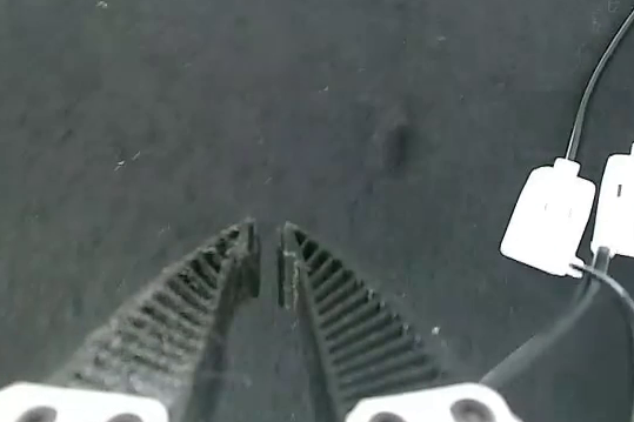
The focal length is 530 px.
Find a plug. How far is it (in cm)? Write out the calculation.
Location: (548, 221)
Endpoints: (538, 268), (573, 162)
Size in pixels = √((573 - 538)² + (268 - 162)²) = 112 px
True size ≈ 5.8 cm
Depth = focal length × true size / size in pixels = 530 × 5.8 / 112 = 27.4 cm
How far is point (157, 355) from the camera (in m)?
0.086
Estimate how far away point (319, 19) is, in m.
0.289
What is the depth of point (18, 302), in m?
0.295
